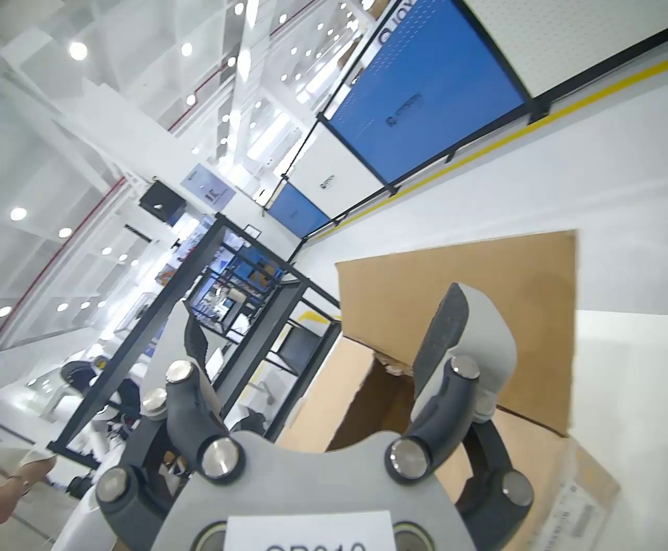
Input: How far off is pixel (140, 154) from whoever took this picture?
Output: 340.2 cm
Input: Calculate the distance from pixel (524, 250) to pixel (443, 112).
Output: 223.1 cm
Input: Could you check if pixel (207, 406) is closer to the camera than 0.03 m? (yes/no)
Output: no
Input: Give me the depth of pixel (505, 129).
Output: 177.3 cm
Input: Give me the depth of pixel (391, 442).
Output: 6.1 cm
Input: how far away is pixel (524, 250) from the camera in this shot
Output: 14.5 cm
